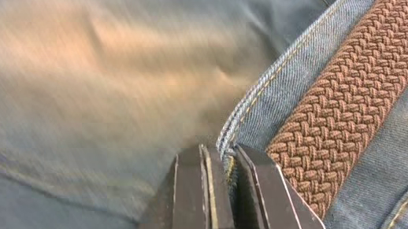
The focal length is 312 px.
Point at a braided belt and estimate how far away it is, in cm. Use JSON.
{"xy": [349, 113], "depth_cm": 10.5}
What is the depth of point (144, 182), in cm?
9.5
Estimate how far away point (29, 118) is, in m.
0.099
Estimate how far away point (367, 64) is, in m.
0.117
